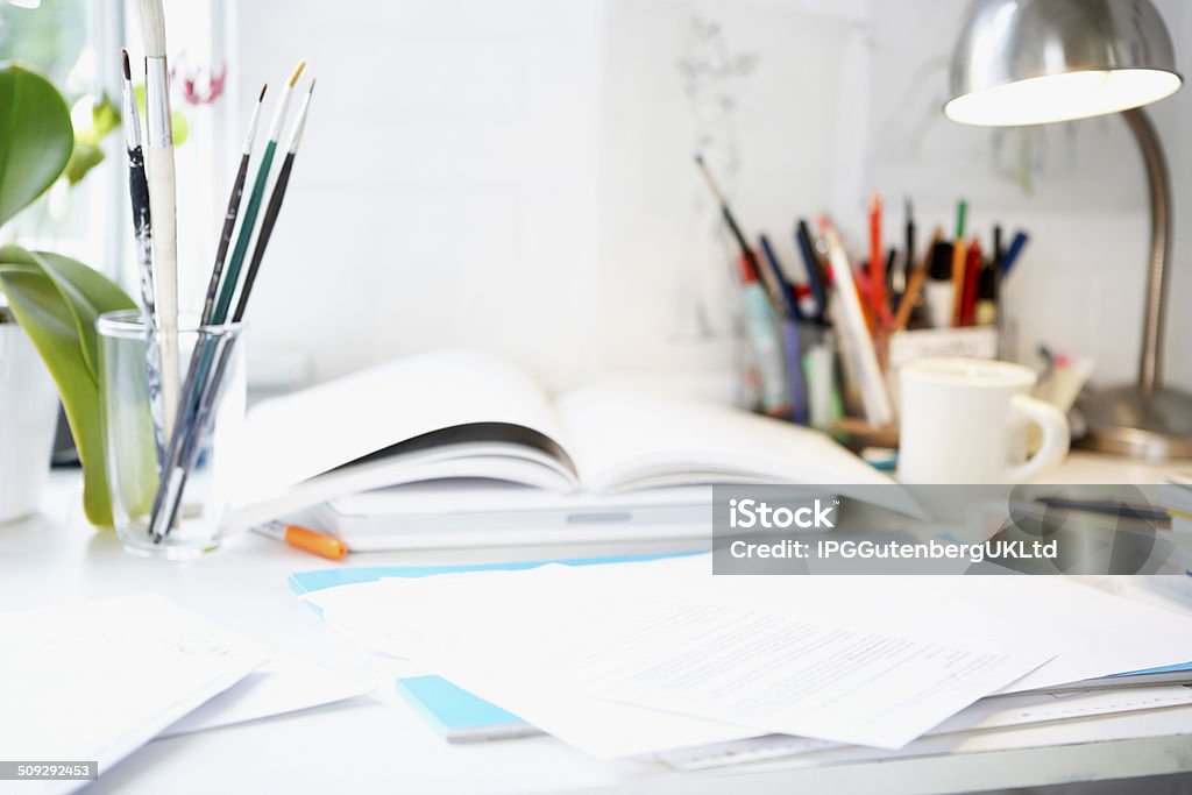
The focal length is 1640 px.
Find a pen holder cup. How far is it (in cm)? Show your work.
Pixel: (179, 449)
Endpoints: (175, 559), (179, 326)
Size in pixels = √((179 − 175)² + (559 − 326)²) = 233 px
Actual size ≈ 11.8 cm
Depth = focal length × actual size / size in pixels = 1640 × 11.8 / 233 = 83.1 cm
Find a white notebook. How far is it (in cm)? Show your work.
Pixel: (516, 437)
Endpoints: (249, 432), (912, 503)
Size in pixels = √((912 − 249)² + (503 − 432)²) = 667 px
Actual size ≈ 35.6 cm
Depth = focal length × actual size / size in pixels = 1640 × 35.6 / 667 = 87.5 cm
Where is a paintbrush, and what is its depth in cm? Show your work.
Pixel: (236, 317)
Endpoints: (157, 539), (311, 82)
Size in pixels = √((311 − 157)² + (539 − 82)²) = 482 px
Actual size ≈ 24.0 cm
Depth = focal length × actual size / size in pixels = 1640 × 24.0 / 482 = 81.7 cm
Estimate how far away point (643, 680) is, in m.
0.652
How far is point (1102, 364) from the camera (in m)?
1.226
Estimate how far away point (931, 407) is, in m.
0.932
